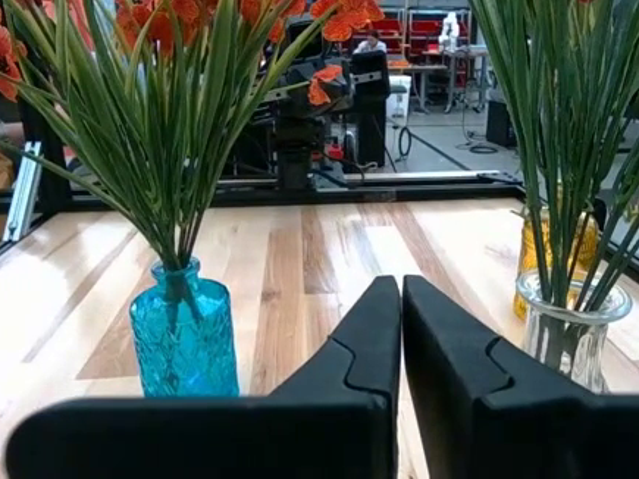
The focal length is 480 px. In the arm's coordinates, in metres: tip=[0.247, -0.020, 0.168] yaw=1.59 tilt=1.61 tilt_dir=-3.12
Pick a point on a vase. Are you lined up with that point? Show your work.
Vase: pixel (179, 312)
Going straight down, the gripper lands: below the image
Gap right in the image ≈ -0.117 m
Gap up in the image ≈ 0.160 m
Image right, in the arm's axes = (cos(yaw), sin(yaw)) = (cos(1.59), sin(1.59)) = (-0.019, 1.000)
Image up, in the arm's axes = (-sin(yaw), cos(yaw)) = (-1.000, -0.019)
Move = gap right * image right + gap up * image up = -0.117 * (-0.019, 1.000) + 0.160 * (-1.000, -0.019) = (-0.158, -0.120) m
Target = tip + move = (0.247, -0.020) + (-0.158, -0.120) = (0.089, -0.140) m
Length of the move = sqrt((-0.158)^2 + (-0.120)^2) = 0.198 m
Lined up (within 0.02 m)? 0.198 >= 0.02, so no
